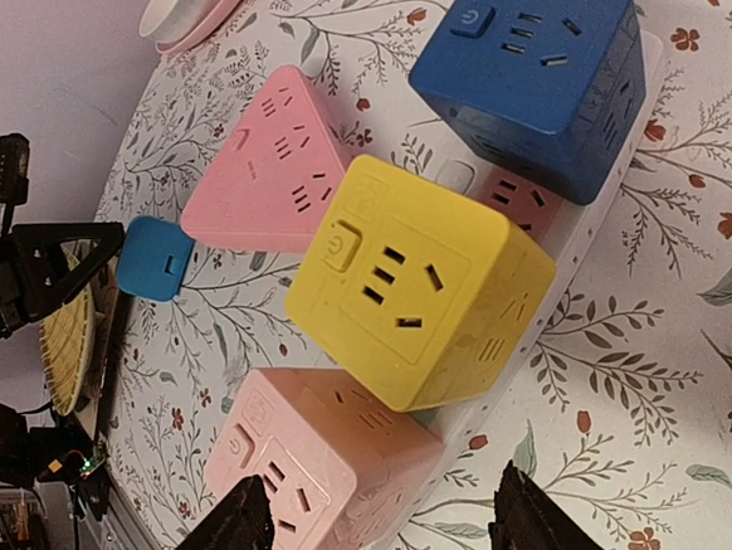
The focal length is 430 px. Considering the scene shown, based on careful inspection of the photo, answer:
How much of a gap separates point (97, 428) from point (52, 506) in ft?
1.109

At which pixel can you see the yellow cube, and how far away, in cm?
(413, 280), 11.3 cm

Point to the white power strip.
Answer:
(479, 405)

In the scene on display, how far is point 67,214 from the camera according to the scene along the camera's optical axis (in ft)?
1.761

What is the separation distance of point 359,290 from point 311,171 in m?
0.124

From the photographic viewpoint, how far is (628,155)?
0.492 ft

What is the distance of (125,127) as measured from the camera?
566 millimetres

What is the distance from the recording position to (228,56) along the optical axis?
38.4 centimetres

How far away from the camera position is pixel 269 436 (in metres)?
0.134

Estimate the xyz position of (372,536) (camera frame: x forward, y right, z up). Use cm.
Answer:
(15.3, 0.2, -10.7)

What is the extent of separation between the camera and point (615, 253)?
16.2cm

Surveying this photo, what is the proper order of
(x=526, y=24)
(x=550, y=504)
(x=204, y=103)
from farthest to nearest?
(x=204, y=103), (x=526, y=24), (x=550, y=504)

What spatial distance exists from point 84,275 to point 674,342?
1.134 feet

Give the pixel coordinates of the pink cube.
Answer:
[325,468]

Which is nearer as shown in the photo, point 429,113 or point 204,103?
point 429,113

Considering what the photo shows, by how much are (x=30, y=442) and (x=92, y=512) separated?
110 mm

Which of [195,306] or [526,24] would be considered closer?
[526,24]

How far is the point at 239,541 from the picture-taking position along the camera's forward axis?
0.073 metres

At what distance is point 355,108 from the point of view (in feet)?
0.867

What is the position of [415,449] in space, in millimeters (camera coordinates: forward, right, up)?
(143, 17, -62)
